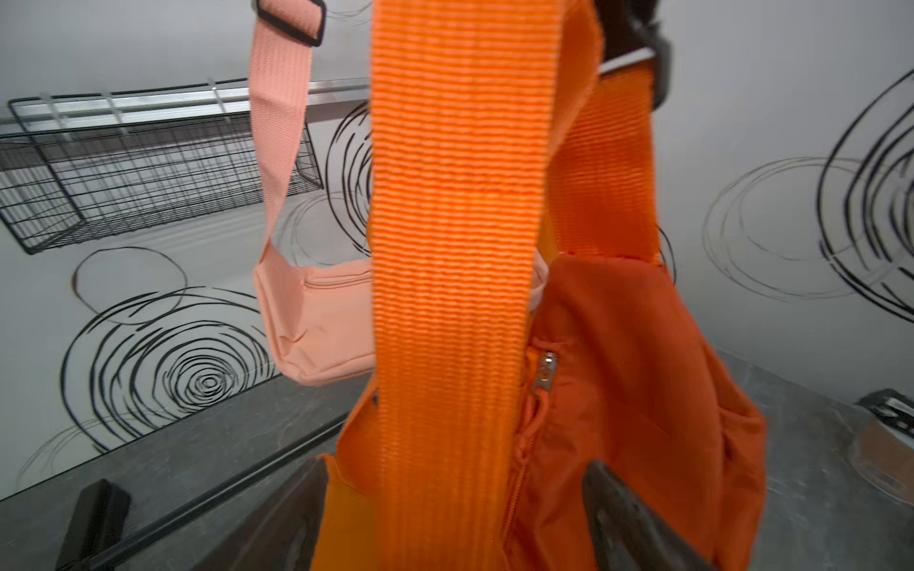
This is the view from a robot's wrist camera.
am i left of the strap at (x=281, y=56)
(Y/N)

N

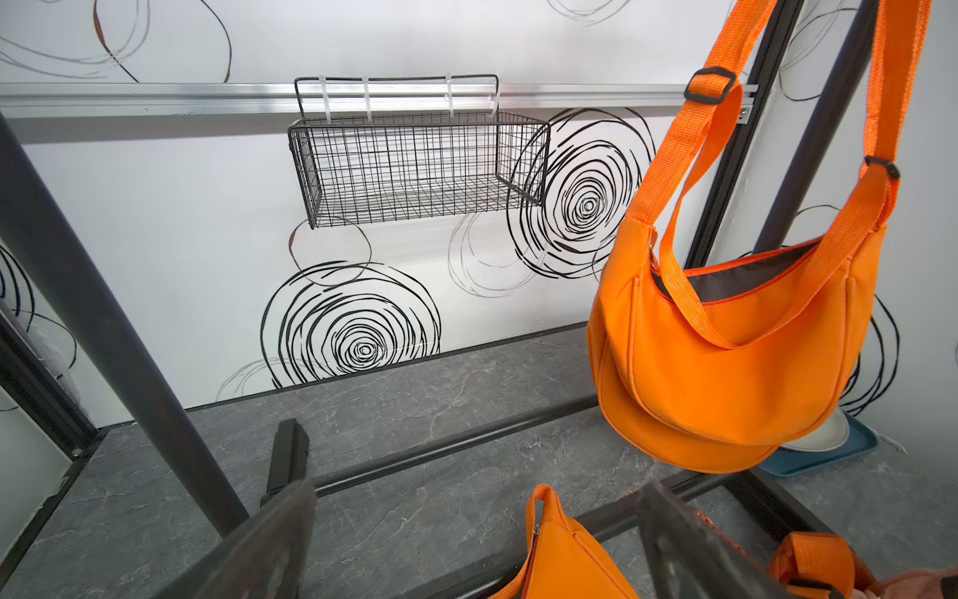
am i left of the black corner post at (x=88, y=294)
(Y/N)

N

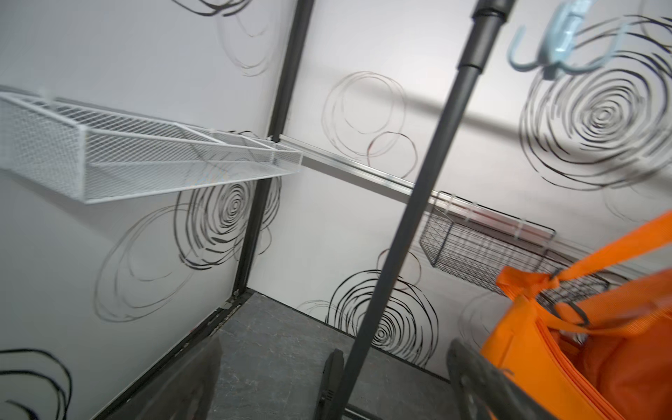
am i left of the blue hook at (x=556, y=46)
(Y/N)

Y

